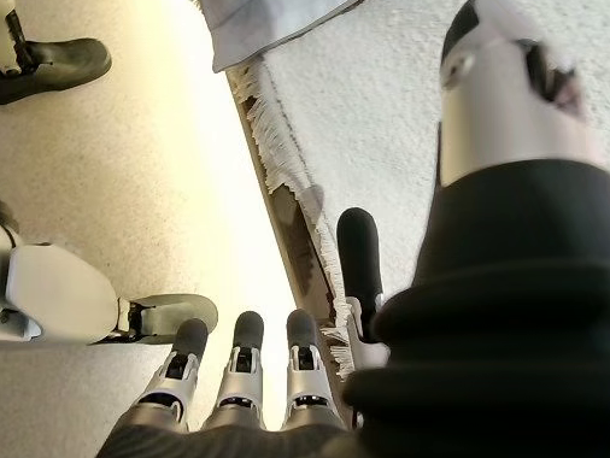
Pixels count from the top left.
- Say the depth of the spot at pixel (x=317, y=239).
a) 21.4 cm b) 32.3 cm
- b) 32.3 cm
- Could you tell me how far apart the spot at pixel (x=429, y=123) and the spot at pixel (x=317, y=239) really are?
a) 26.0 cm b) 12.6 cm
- b) 12.6 cm
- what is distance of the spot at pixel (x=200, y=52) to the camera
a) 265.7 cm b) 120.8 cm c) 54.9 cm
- c) 54.9 cm
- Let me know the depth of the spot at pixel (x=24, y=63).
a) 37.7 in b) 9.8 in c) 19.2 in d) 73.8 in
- c) 19.2 in
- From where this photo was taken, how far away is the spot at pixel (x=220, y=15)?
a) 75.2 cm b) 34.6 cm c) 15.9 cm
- b) 34.6 cm
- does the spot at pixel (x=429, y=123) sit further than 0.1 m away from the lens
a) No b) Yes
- b) Yes
